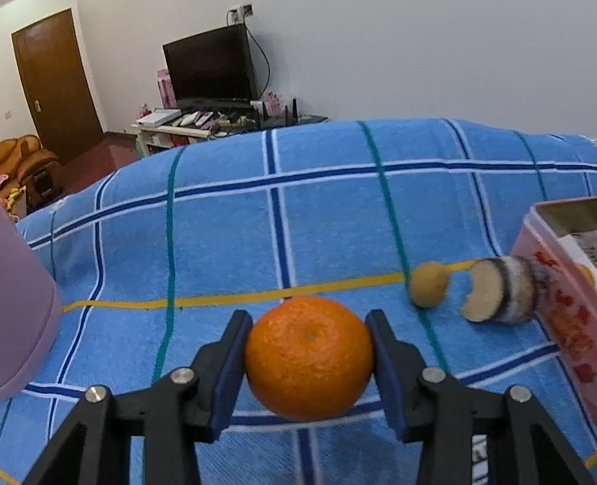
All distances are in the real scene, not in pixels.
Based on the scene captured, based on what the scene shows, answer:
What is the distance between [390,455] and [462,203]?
180 millimetres

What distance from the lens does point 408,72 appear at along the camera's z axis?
1.06 meters

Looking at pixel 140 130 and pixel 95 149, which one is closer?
pixel 140 130

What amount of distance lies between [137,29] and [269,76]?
1.58 meters

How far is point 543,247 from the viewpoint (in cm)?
14.3

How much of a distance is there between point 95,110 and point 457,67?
421.3 centimetres

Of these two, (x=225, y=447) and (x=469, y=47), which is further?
(x=469, y=47)

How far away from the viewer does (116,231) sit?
212 millimetres

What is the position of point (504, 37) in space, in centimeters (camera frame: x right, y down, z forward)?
(75.5, -76.2, 72.2)

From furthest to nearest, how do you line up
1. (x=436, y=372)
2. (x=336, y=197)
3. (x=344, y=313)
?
(x=336, y=197) → (x=344, y=313) → (x=436, y=372)

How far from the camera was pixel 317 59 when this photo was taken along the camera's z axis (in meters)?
1.26

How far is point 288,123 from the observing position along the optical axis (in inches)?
51.36

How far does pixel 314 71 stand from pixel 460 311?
57.18 inches

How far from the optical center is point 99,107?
3.14m

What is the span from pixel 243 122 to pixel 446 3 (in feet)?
3.56

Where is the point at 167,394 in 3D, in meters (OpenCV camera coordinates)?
(-0.035, 0.040, 0.067)

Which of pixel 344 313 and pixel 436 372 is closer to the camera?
pixel 436 372

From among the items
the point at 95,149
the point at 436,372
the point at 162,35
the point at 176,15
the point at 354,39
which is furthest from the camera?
the point at 95,149

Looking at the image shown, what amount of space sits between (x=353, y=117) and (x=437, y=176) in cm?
128.2

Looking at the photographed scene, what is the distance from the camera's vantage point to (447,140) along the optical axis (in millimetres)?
217

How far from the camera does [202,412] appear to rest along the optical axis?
66 mm

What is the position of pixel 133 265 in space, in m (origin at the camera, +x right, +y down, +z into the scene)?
(-0.126, 0.017, 0.206)

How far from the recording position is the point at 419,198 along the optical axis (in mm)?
205
